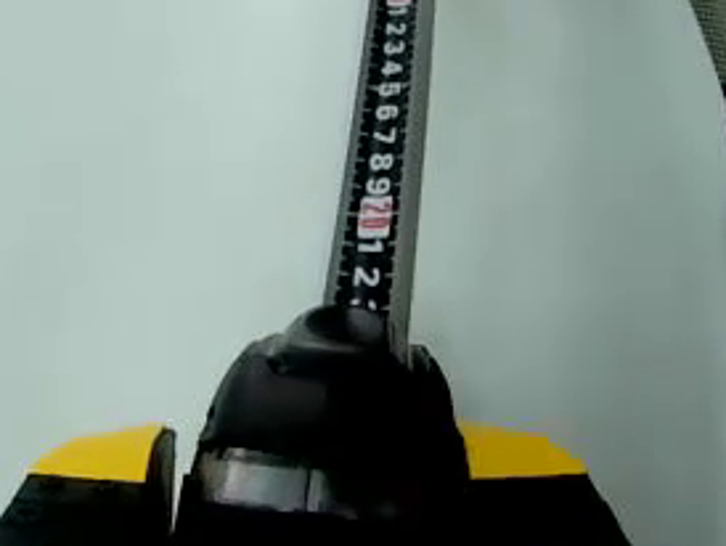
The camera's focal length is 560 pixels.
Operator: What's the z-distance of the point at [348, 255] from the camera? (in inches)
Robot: 7 in
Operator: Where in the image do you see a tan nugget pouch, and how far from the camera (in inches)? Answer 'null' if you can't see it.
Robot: null
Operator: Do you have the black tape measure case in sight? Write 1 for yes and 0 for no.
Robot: 1
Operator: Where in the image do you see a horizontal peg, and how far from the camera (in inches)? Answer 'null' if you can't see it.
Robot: null
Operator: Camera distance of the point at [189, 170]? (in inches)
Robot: 8 in
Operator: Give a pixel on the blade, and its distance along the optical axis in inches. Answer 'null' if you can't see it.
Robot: [385, 96], 8 in
